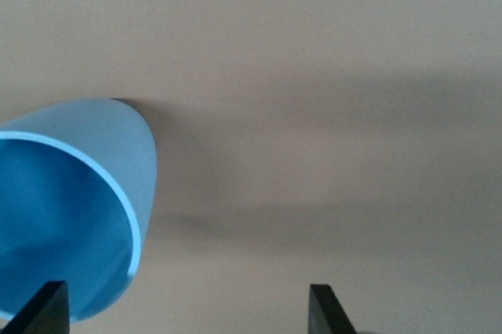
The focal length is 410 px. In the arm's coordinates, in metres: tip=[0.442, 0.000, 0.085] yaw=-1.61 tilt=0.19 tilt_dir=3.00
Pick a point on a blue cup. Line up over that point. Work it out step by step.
Blue cup: pixel (40, 198)
Going straight down, the gripper lands at: (202, 199)
Gap right in the picture ≈ -0.080 m
Gap up in the picture ≈ 0.018 m
Picture right, in the arm's axes = (cos(yaw), sin(yaw)) = (cos(-1.61), sin(-1.61)) = (-0.039, -0.999)
Picture up, in the arm's axes = (-sin(yaw), cos(yaw)) = (0.999, -0.039)
Move = gap right × picture right + gap up × picture up = -0.080 × (-0.039, -0.999) + 0.018 × (0.999, -0.039) = (0.021, 0.079) m
Target = tip + move = (0.442, 0.000) + (0.021, 0.079) = (0.463, 0.079) m
Length of the move = √(0.021² + 0.079²) = 0.082 m
Lined up already (within 0.02 m)? 0.082 ≥ 0.02, so no
